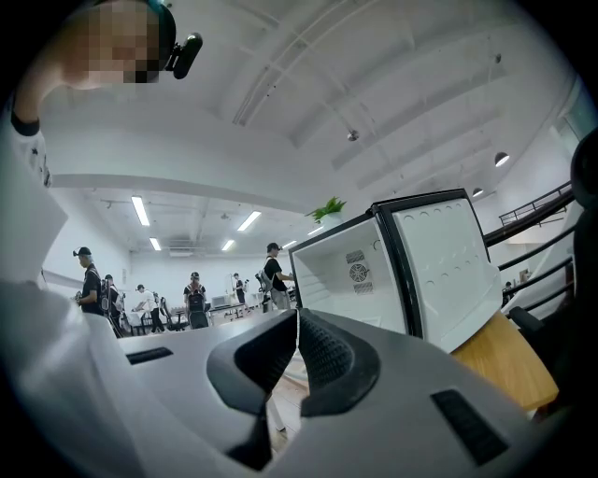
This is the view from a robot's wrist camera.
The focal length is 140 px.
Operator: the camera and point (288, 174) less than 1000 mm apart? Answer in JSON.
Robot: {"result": false}
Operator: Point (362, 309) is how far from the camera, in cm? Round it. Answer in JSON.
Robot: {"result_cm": 57}
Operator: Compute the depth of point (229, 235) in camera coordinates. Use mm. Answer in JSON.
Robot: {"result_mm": 4410}
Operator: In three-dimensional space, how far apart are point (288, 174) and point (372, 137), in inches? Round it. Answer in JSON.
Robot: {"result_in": 85}
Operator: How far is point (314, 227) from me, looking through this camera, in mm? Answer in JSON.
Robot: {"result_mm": 4998}
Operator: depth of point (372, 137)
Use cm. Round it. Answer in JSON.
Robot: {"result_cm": 248}
